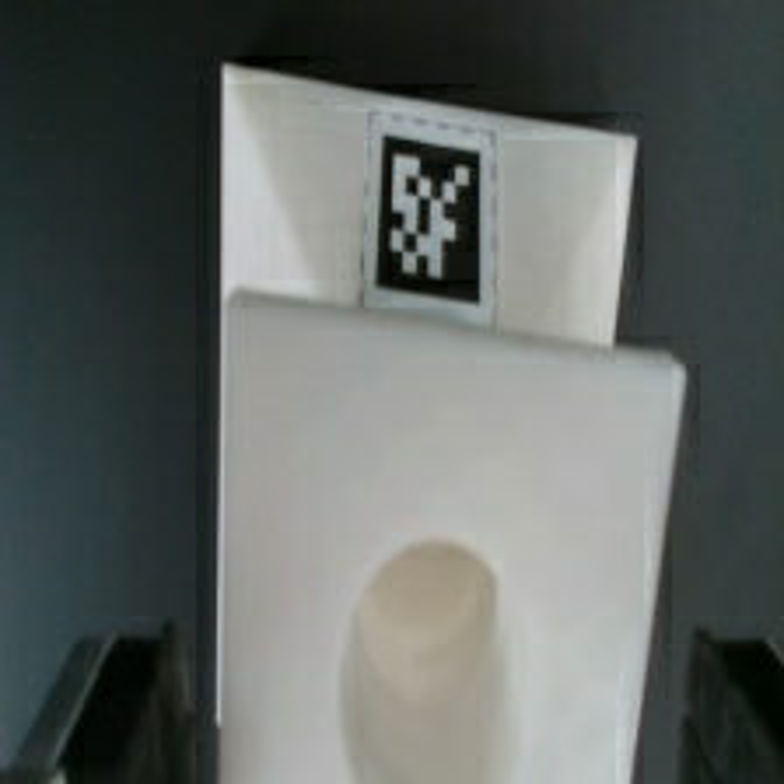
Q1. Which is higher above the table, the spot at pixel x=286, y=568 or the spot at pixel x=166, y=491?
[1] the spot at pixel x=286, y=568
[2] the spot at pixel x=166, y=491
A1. 1

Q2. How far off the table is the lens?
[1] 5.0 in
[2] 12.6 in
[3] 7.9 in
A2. 1

